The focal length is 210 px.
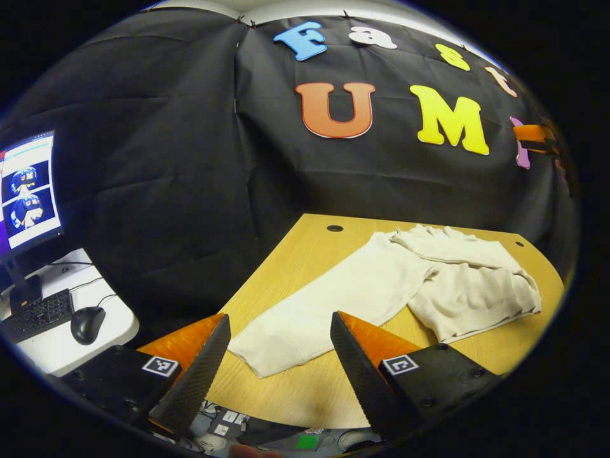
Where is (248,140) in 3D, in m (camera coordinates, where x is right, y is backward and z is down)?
(-0.215, -0.718, -0.404)

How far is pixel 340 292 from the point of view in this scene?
306 mm

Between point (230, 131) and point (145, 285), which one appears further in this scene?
point (230, 131)

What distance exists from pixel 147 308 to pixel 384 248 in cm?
83.4

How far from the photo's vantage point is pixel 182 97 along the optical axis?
472 millimetres

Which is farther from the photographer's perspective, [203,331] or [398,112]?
[398,112]

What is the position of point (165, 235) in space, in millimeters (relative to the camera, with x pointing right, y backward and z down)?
(-469, -570, 23)

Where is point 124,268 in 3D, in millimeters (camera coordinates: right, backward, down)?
(-596, -468, 147)

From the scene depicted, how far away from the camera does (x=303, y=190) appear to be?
2.528ft

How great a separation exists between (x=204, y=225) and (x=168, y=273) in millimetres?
246

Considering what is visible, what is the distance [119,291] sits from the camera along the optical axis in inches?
17.85

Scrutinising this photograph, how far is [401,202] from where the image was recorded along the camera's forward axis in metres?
0.69

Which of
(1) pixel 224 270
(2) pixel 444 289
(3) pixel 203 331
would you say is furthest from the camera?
(1) pixel 224 270

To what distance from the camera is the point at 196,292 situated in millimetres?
689

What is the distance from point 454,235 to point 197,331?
690mm

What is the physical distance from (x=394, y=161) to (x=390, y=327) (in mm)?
625

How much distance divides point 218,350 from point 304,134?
76.1 cm

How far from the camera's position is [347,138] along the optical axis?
0.66 m

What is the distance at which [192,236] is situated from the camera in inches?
25.40

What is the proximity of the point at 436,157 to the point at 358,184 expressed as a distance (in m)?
0.33

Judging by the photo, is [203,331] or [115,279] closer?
[203,331]

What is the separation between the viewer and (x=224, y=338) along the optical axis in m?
0.11

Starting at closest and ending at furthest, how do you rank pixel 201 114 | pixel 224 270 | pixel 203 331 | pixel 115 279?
1. pixel 203 331
2. pixel 115 279
3. pixel 201 114
4. pixel 224 270
